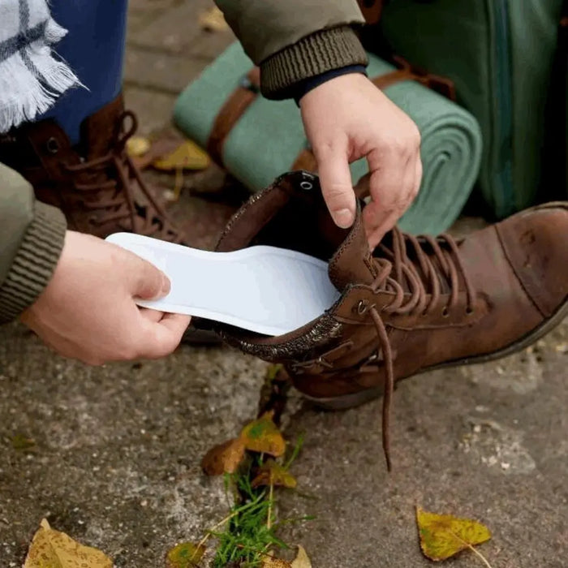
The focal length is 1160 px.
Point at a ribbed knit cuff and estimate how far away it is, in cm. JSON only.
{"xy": [310, 60], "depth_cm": 104.2}
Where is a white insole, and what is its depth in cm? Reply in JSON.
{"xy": [238, 283], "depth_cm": 100.7}
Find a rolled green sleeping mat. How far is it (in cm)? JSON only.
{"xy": [286, 136], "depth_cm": 129.4}
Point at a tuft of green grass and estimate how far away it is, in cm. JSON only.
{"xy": [250, 518], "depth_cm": 104.2}
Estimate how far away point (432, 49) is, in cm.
129.5
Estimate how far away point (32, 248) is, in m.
0.871
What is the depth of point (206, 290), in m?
0.980
